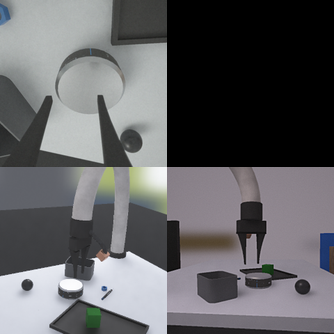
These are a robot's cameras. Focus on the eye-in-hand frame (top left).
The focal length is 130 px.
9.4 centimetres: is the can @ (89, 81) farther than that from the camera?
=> Yes
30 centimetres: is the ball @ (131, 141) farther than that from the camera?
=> No
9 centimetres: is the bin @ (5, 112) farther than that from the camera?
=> Yes
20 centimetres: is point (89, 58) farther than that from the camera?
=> No
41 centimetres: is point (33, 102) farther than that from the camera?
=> No
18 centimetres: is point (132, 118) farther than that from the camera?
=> Yes
